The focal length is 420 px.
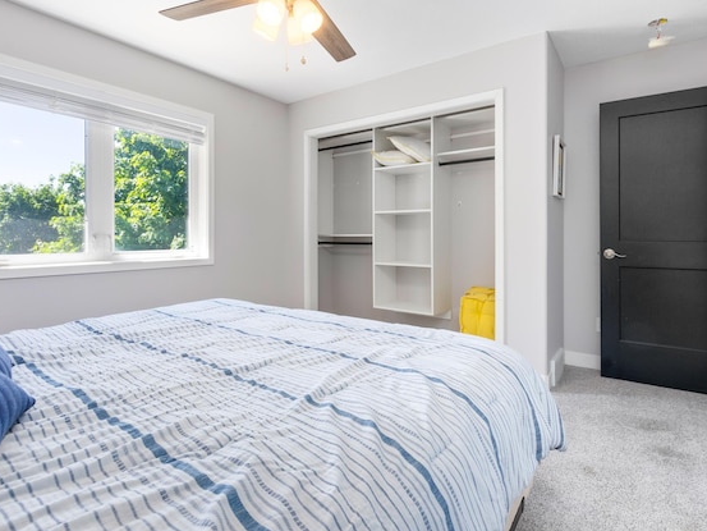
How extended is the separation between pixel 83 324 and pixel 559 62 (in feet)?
11.4

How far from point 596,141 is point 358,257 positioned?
7.68ft

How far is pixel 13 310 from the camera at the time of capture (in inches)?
96.2

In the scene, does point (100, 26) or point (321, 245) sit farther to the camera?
point (321, 245)

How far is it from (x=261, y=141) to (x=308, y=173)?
506 millimetres

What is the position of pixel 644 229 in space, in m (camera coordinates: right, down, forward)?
(2.08, -0.26, 2.89)

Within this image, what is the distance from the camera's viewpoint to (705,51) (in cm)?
274

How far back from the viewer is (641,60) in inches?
117

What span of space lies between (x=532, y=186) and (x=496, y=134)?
0.45 metres

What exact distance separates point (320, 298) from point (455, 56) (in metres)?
2.64

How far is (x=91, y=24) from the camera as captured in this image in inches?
104

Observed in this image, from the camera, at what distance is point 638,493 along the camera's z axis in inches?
64.4

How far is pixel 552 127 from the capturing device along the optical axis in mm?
2864

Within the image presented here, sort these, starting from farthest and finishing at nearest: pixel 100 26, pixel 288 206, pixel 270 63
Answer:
pixel 288 206 > pixel 270 63 > pixel 100 26

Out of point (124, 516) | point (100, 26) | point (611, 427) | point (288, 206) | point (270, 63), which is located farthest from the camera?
point (288, 206)

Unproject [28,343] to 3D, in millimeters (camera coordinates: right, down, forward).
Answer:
(-1128, 271, 1501)

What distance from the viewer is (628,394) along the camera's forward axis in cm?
270

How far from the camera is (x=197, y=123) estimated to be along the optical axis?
10.8 feet

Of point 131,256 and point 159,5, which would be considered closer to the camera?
point 159,5

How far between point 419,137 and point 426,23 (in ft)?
3.99

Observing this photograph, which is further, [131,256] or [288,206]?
[288,206]

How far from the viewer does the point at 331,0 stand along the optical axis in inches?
91.9

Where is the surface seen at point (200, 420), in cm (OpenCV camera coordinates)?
(-32, 32, 88)
